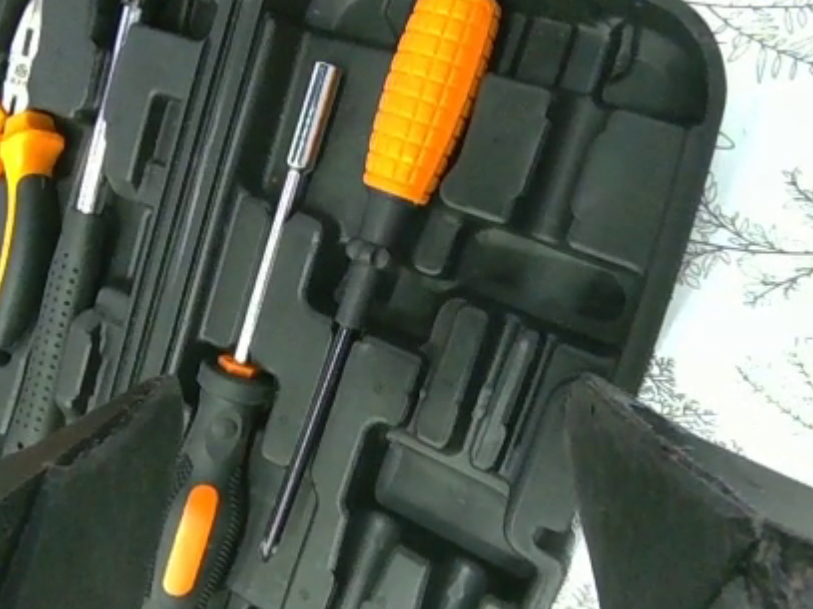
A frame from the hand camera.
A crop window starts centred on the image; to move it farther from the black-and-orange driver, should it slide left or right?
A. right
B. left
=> A
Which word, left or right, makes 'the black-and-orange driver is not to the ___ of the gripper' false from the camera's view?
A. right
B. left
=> B
